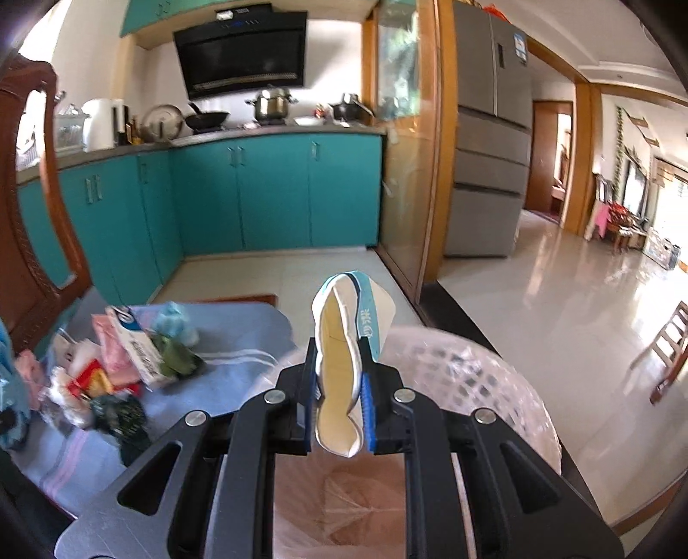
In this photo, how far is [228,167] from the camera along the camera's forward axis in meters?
1.31

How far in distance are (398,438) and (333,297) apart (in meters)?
0.07

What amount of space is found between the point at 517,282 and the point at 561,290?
0.39 metres

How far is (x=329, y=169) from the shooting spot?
1.42 meters

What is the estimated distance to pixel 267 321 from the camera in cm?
36.4

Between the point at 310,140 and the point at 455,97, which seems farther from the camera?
the point at 310,140

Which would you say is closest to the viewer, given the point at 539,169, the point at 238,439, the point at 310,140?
the point at 238,439

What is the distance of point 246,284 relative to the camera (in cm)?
132.2

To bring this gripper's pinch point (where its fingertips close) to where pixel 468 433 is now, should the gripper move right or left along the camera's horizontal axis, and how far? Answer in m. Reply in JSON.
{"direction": "right", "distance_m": 0.036}

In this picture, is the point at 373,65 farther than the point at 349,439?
Yes

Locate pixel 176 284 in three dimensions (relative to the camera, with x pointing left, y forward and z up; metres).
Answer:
(0.915, 1.271, -0.034)

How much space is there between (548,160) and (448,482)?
5.11 meters

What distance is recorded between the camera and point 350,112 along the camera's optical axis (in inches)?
60.90

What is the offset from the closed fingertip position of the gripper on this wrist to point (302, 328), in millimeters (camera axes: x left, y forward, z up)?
(151, 909, -161)

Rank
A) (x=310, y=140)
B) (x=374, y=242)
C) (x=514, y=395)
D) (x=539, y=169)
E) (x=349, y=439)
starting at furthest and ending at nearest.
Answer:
1. (x=539, y=169)
2. (x=374, y=242)
3. (x=310, y=140)
4. (x=514, y=395)
5. (x=349, y=439)

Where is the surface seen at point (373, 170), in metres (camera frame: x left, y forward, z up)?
(-0.196, 1.460, 0.637)

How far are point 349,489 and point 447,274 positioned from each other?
137.1 cm

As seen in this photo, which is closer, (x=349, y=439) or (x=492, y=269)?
(x=349, y=439)

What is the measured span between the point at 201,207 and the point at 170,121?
2.234 ft

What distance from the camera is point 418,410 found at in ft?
0.23

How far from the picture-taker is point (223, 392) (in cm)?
25.0

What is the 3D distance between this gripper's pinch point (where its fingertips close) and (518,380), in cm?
20.7

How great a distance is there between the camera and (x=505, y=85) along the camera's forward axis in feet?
3.57

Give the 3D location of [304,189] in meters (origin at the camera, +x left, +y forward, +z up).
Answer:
(0.208, 1.453, 0.513)

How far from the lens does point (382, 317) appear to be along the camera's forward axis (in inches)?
5.81

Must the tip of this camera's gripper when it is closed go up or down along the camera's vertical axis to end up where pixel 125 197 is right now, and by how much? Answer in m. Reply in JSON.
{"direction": "up", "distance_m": 0.389}

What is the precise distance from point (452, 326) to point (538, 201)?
160.75 inches
